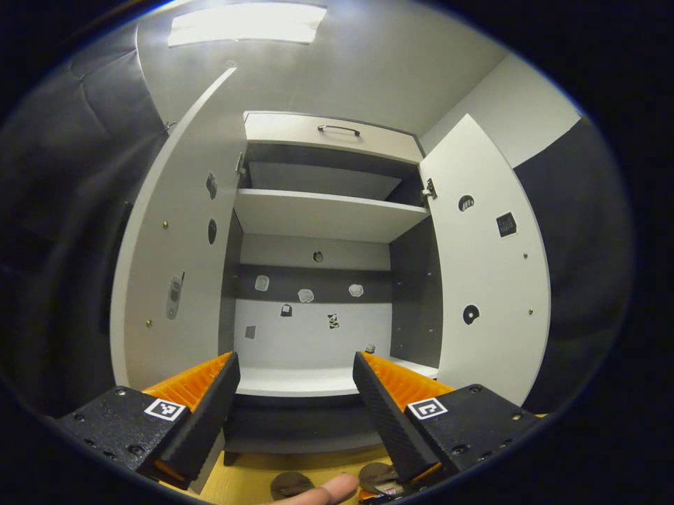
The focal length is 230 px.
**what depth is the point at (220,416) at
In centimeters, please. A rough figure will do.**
8

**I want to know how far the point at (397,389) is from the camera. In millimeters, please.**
95

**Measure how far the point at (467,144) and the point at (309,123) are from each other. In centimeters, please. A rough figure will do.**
43

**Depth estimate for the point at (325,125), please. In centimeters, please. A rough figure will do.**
56

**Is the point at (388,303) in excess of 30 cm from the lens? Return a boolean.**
True

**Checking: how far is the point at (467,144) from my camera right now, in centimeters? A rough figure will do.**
37

